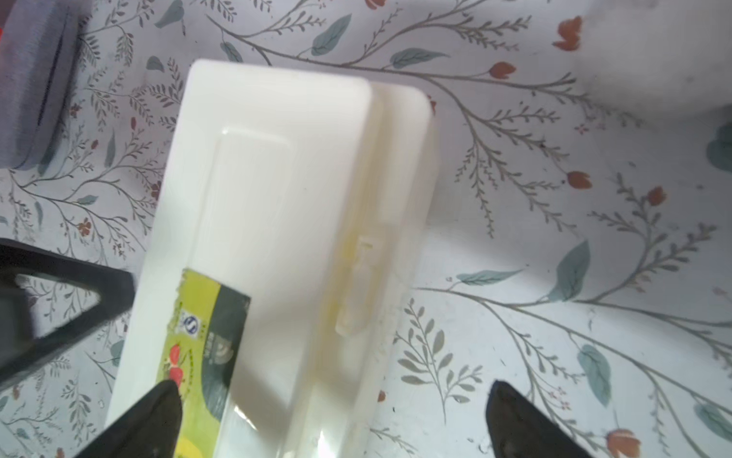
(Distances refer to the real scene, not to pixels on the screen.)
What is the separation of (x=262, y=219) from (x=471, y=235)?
109 millimetres

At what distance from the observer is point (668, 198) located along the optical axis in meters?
0.15

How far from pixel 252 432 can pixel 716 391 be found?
175mm

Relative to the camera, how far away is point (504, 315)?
0.16 meters

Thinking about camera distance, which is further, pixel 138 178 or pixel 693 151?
pixel 138 178

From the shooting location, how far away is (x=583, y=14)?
0.526 ft

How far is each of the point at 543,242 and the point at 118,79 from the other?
33.7cm

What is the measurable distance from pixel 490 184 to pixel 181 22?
0.26 metres

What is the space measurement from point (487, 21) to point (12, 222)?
1.477 ft

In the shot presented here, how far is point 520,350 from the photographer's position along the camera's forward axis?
0.16 m

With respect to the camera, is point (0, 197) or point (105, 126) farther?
point (0, 197)

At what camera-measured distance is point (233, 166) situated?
0.11 m

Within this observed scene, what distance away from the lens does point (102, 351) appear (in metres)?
0.24

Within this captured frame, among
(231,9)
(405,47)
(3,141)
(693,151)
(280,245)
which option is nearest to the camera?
(280,245)

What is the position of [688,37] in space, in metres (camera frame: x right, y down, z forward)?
(0.101, -0.057, 0.112)

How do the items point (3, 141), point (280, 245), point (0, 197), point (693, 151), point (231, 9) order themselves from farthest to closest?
point (0, 197) → point (3, 141) → point (231, 9) → point (693, 151) → point (280, 245)

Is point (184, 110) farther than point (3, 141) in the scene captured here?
No

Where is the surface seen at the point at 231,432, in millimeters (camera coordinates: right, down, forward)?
(-44, 61, 103)

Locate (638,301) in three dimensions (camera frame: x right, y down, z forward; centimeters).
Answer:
(11.3, 2.8, 15.0)

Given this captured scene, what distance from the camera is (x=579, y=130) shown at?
159mm

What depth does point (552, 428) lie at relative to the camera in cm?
8.1

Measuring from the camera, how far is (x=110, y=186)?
9.96 inches

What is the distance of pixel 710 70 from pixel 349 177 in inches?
4.57
